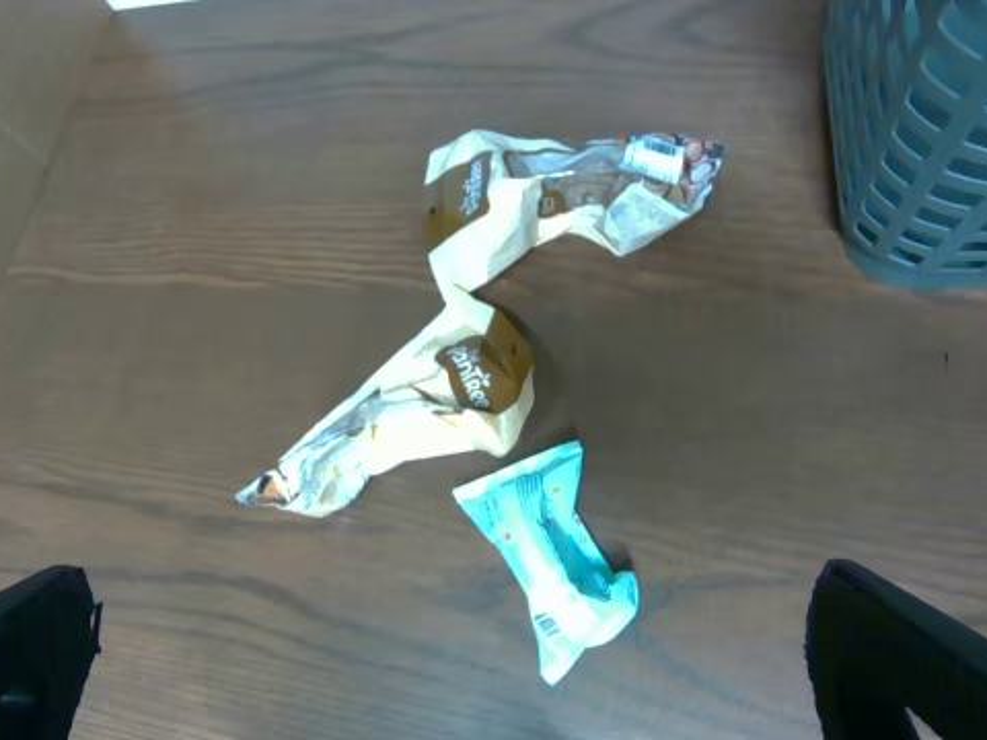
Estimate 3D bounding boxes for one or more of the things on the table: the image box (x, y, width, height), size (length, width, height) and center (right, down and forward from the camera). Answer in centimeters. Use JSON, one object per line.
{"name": "light blue wrapper", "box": [452, 442, 187, 242], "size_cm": [12.3, 7.9, 5.1], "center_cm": [3.5, 11.2, 40.6]}
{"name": "white brown wrapper", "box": [236, 290, 297, 226], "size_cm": [20.5, 11.0, 6.4], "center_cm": [-5.3, 4.3, 44.0]}
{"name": "white brown wrapper", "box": [424, 130, 300, 162], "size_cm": [21.2, 13.1, 6.0], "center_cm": [5.3, -13.7, 49.4]}

